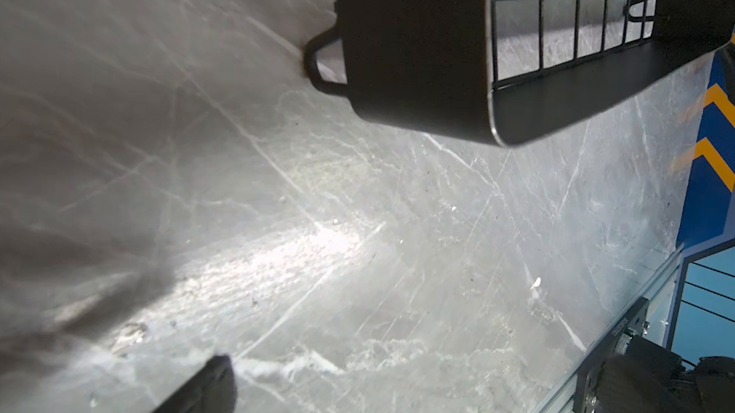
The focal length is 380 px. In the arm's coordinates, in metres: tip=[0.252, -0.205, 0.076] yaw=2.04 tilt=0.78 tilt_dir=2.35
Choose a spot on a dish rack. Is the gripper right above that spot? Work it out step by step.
Dish rack: pixel (433, 42)
Spot straight below the gripper: (295, 276)
Gap right in the image ≈ 0.005 m
Gap up in the image ≈ 0.076 m
Image right, in the arm's axes = (cos(yaw), sin(yaw)) = (cos(2.04), sin(2.04)) = (-0.452, 0.892)
Image up, in the arm's axes = (-sin(yaw), cos(yaw)) = (-0.892, -0.452)
Move = gap right × image right + gap up × image up = 0.005 × (-0.452, 0.892) + 0.076 × (-0.892, -0.452) = (-0.070, -0.030) m
New position = tip + move = (0.252, -0.205) + (-0.070, -0.030) = (0.182, -0.235) m
Distance to move = √((-0.070)² + (-0.030)²) = 0.076 m
Lined up (within 0.02 m)? 0.076 ≥ 0.02, so no
